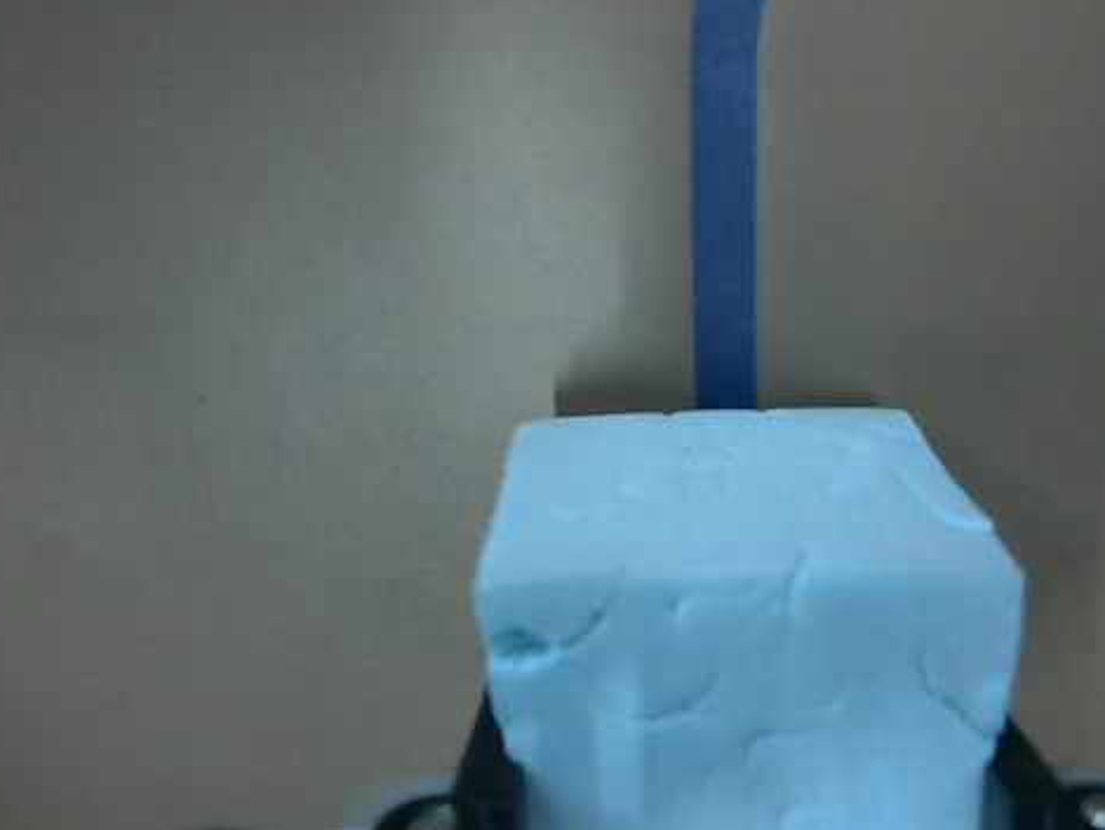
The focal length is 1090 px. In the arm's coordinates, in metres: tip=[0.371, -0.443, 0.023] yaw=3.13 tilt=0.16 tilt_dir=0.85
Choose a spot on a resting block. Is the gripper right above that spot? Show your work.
Resting block: at (751, 614)
Where the gripper would land: (735, 607)
Offset right in the image ≈ 0.004 m
Offset up in the image ≈ 0.035 m
Image right, in the arm's axes = (cos(yaw), sin(yaw)) = (cos(3.13), sin(3.13)) = (-1.000, 0.012)
Image up, in the arm's axes = (-sin(yaw), cos(yaw)) = (-0.012, -1.000)
Move = offset right × image right + offset up × image up = 0.004 × (-1.000, 0.012) + 0.035 × (-0.012, -1.000) = (-0.004, -0.035) m
New position = tip + move = (0.371, -0.443) + (-0.004, -0.035) = (0.367, -0.478) m
Length of the move = √((-0.004)² + (-0.035)²) = 0.035 m
Lined up (within 0.02 m)? 0.035 ≥ 0.02, so no
